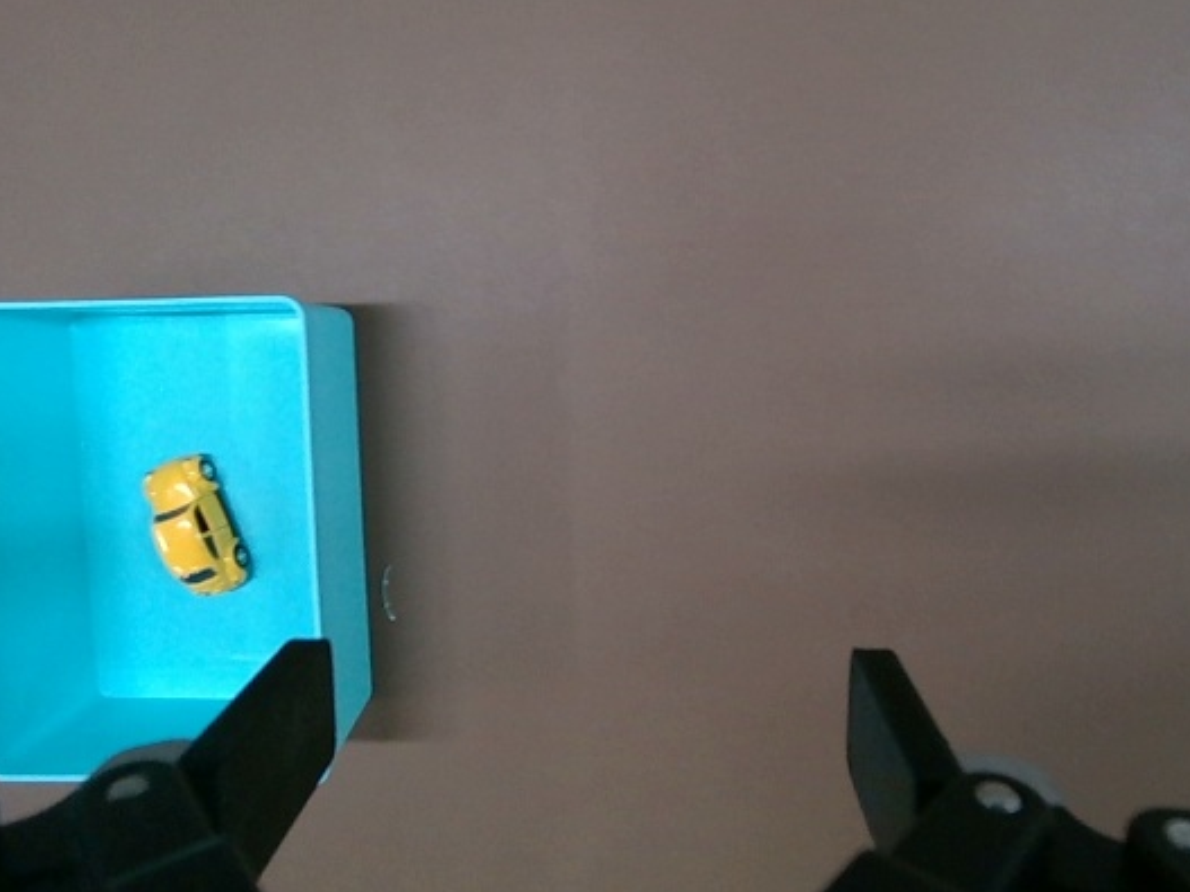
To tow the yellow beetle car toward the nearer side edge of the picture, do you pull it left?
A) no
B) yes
B)
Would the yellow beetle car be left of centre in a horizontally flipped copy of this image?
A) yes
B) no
B)
